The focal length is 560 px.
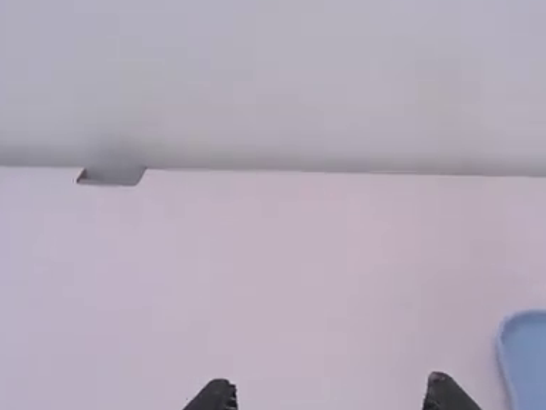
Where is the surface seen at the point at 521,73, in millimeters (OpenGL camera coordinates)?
(240, 127, -517)

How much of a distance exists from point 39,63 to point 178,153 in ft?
0.53

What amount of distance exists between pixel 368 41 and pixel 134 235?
0.28 meters

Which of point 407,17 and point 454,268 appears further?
point 407,17

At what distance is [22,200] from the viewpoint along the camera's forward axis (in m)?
0.57

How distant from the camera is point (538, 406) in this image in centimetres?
34.6

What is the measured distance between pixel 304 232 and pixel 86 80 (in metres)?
0.28

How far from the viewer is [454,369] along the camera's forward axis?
37.7 centimetres

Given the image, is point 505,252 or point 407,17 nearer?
point 505,252

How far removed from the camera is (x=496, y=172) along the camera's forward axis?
58.4 cm

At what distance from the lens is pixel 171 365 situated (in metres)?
0.40

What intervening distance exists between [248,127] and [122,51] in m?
0.14

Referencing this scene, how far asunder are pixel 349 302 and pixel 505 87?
0.27m

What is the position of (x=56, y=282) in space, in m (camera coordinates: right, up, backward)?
(-0.175, -0.063, -0.470)

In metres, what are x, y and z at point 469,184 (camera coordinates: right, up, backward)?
(0.202, 0.021, -0.555)

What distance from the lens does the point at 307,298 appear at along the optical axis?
0.44m

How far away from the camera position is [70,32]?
1.816 feet

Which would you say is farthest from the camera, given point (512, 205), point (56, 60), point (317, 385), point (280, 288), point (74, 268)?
point (56, 60)

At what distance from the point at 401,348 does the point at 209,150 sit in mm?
313

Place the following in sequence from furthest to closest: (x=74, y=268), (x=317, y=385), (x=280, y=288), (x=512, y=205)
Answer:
(x=512, y=205)
(x=74, y=268)
(x=280, y=288)
(x=317, y=385)

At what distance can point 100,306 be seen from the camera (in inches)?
17.57

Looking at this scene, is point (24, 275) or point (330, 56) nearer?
point (24, 275)

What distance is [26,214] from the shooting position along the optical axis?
0.55 meters
